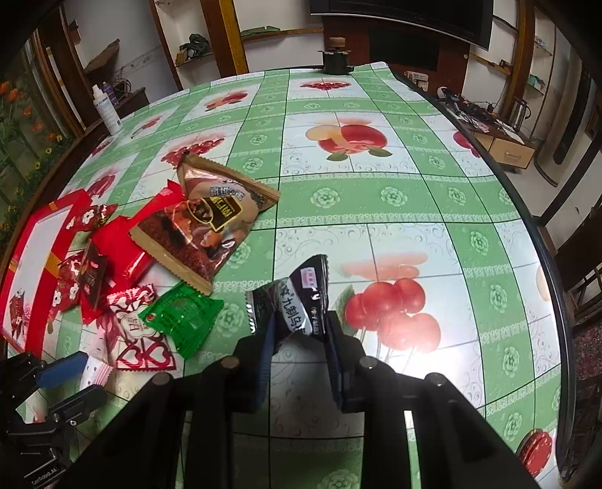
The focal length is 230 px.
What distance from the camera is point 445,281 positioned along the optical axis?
13.5 centimetres

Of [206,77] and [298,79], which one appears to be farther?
[206,77]

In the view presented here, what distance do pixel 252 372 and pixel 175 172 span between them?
0.250 metres

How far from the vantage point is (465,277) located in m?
0.134

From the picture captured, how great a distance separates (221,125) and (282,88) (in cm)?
16.0

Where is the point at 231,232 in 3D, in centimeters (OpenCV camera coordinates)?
(-4.6, -1.9, 15.8)

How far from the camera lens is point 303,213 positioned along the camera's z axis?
0.582ft

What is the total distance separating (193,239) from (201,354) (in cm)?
7.6

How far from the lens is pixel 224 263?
0.162 m

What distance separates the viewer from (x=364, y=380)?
7.2cm

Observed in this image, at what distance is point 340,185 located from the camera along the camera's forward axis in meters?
0.189

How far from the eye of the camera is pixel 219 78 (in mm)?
1083

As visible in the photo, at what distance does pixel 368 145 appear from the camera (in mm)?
217

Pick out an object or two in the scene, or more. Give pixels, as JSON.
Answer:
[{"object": "dark jar", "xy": [337, 56]}, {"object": "white bottle", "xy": [107, 109]}]

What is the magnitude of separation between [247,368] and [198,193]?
12.3 centimetres

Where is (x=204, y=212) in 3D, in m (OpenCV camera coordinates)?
(-0.064, -0.032, 0.148)

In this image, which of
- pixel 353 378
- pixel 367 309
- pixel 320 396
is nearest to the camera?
pixel 353 378

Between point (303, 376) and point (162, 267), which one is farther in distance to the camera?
point (162, 267)
